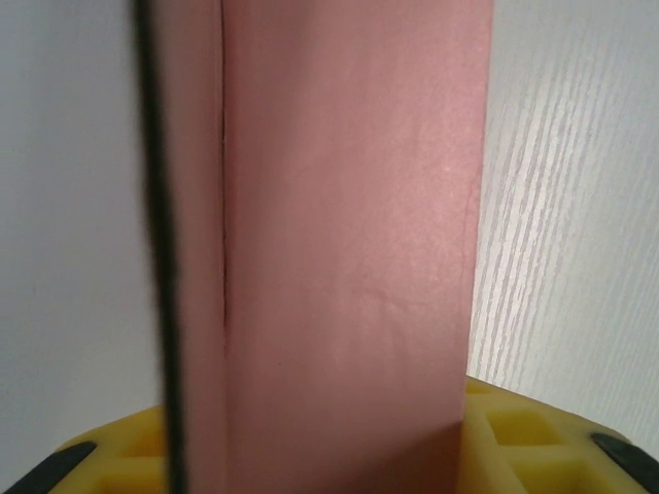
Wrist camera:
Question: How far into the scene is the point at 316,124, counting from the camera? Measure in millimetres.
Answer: Looks like 58 mm.

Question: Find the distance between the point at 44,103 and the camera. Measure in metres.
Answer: It's roughly 0.156 m from the lens.

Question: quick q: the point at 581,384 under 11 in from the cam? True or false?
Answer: True.

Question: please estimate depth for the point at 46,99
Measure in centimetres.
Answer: 15.5 cm or so.

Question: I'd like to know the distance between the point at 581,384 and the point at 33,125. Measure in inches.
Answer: Best guess: 9.8 in.

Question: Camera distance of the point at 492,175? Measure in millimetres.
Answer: It's 161 mm away.

